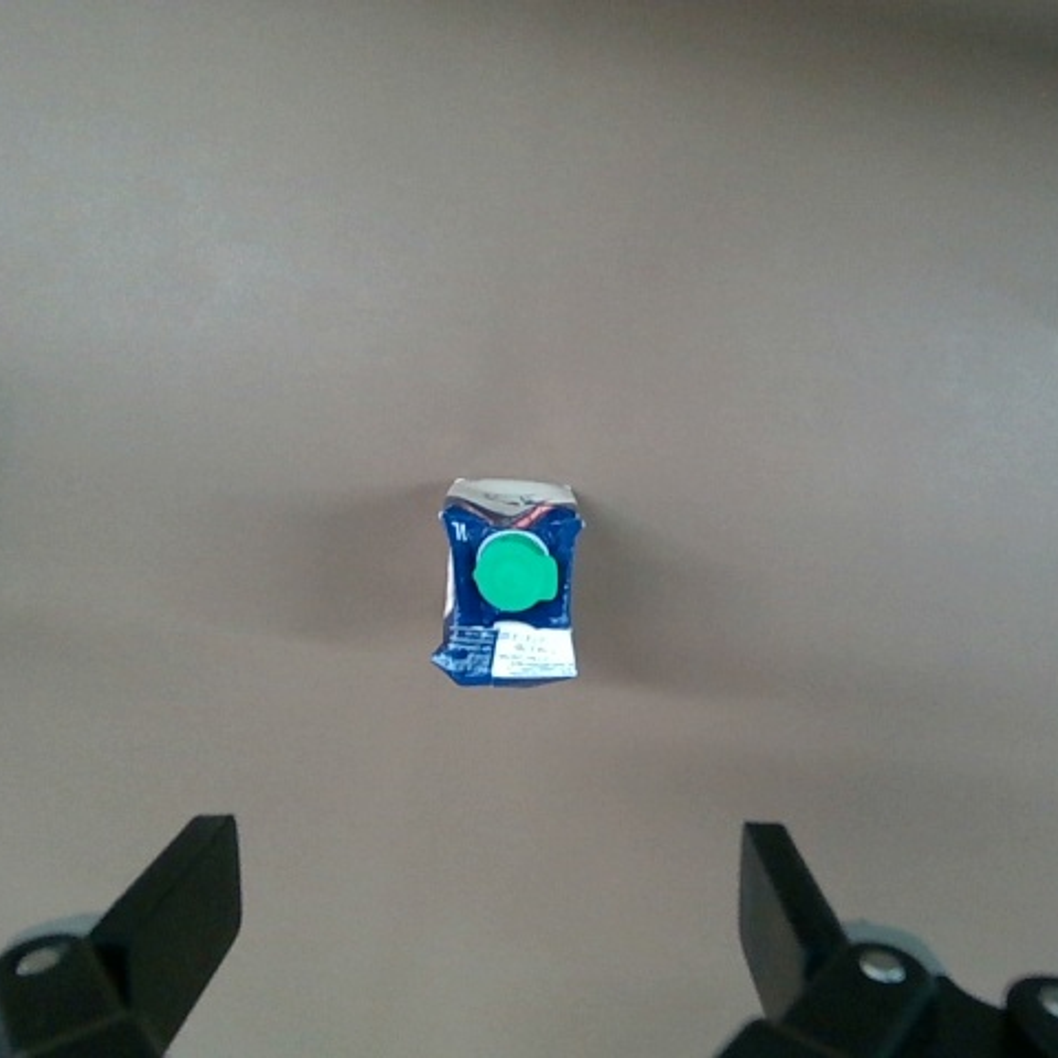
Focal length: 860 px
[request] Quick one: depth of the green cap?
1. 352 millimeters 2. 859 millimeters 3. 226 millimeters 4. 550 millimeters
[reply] 1
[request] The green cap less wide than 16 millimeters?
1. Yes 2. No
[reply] 2
